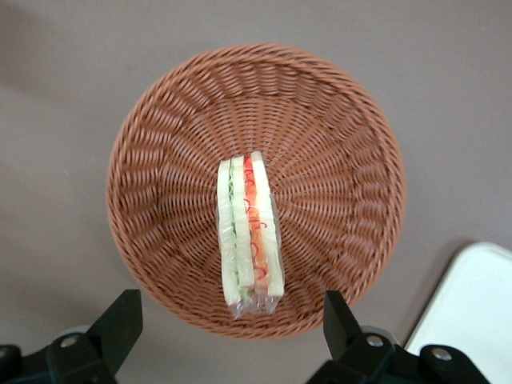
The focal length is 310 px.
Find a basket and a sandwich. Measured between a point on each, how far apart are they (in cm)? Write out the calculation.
Basket: at (161, 160), depth ≈ 34.2 cm
Sandwich: at (250, 232), depth ≈ 26.7 cm
Offset across the image ≈ 12.2 cm
Depth offset = 34.2 - 26.7 = 7.5 cm
Total distance = √(offset across the image² + depth offset²) = √(12.2² + 7.5²) = 14.3 cm
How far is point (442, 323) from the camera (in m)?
0.373
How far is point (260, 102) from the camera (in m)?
0.334
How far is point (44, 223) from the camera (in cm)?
36.4
